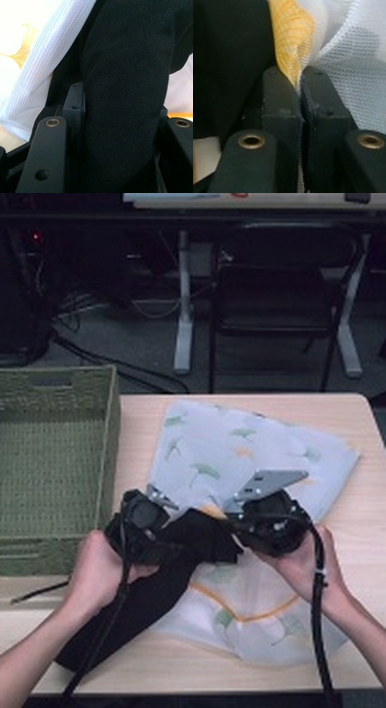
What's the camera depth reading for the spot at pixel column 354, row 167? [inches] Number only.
2.7

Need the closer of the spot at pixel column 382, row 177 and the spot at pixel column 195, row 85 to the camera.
spot at pixel column 382, row 177

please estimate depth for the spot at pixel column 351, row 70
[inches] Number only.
7.1

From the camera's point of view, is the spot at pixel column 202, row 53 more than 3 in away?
yes

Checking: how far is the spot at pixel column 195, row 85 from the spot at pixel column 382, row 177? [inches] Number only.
5.1

